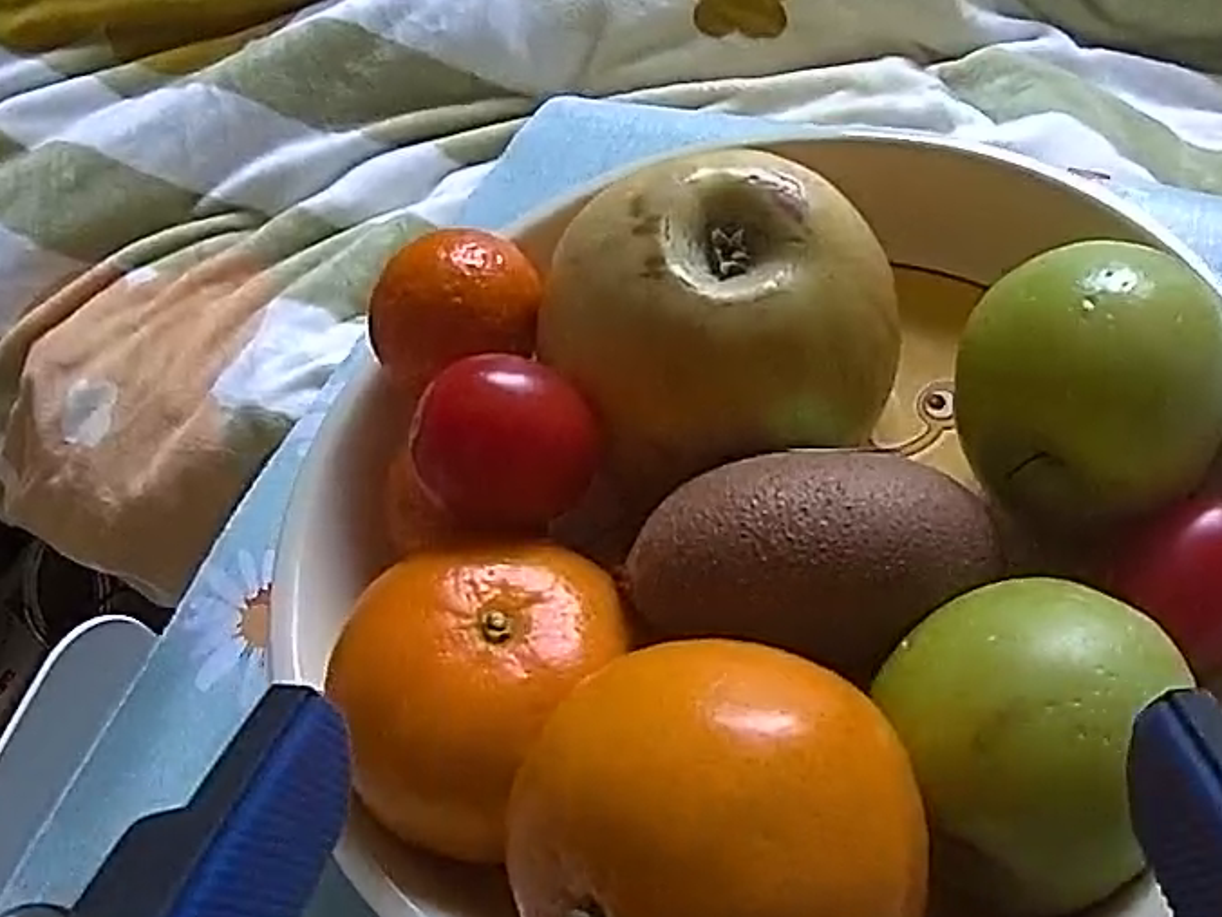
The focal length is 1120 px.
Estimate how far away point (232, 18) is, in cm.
72.2
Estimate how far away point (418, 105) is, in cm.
66.3
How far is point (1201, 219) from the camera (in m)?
0.269
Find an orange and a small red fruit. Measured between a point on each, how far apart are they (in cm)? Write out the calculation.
Orange: at (711, 820), depth ~ 12.6 cm
Small red fruit: at (501, 436), depth ~ 18.8 cm
Difference in the image plane ~ 5.8 cm
Depth difference = 18.8 - 12.6 = 6.2 cm
Straight-line distance = sqrt(difference in the image plane**2 + depth difference**2) = sqrt(5.8**2 + 6.2**2) = 8.5 cm
